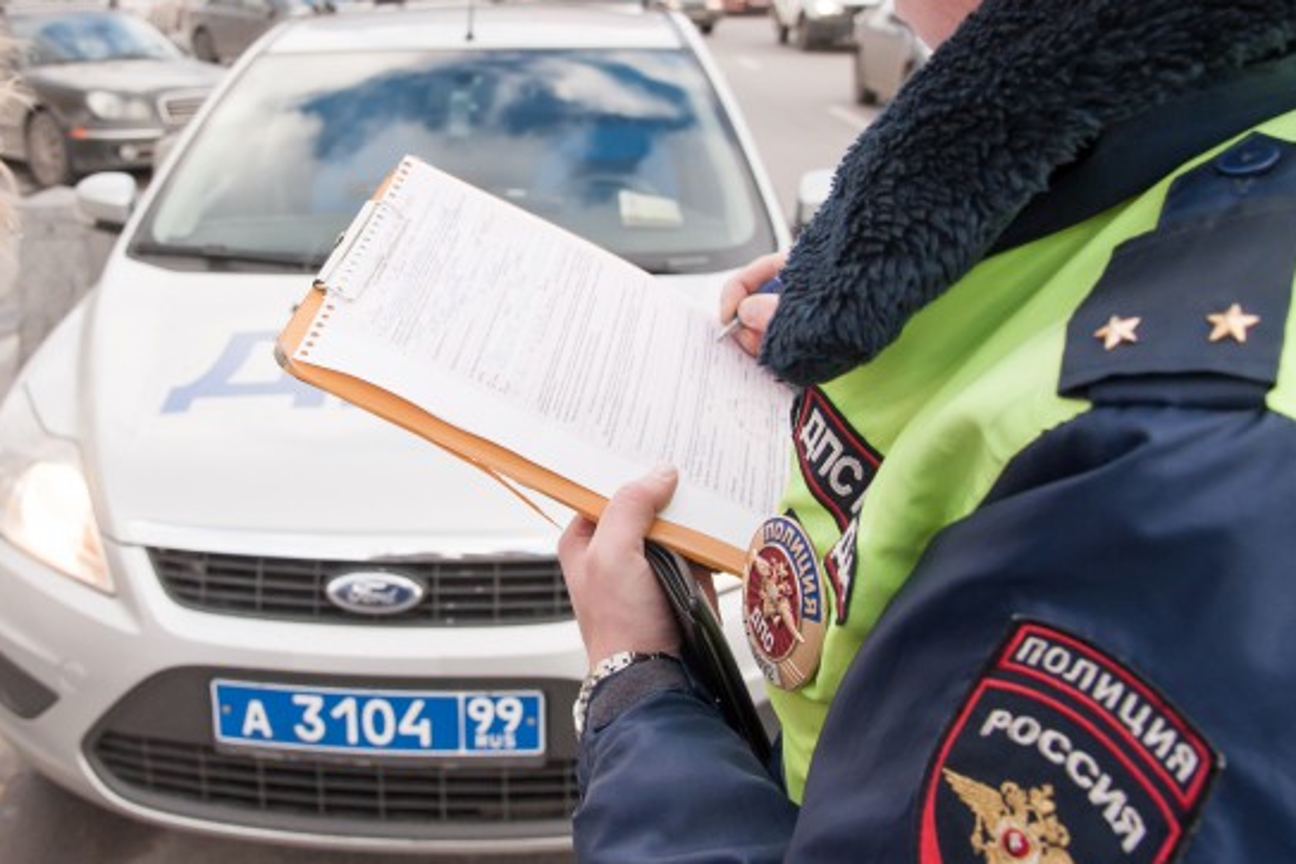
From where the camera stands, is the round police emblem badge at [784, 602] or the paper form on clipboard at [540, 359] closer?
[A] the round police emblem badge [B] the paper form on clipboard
A
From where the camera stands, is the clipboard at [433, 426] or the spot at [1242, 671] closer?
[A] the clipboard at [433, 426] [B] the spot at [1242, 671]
B
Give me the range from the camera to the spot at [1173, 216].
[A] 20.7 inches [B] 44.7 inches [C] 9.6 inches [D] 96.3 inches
A
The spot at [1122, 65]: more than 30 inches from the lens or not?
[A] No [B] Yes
A
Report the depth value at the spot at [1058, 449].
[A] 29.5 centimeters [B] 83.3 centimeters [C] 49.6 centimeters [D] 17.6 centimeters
C
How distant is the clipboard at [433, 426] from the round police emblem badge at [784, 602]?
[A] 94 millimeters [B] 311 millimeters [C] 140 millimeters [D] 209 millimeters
D
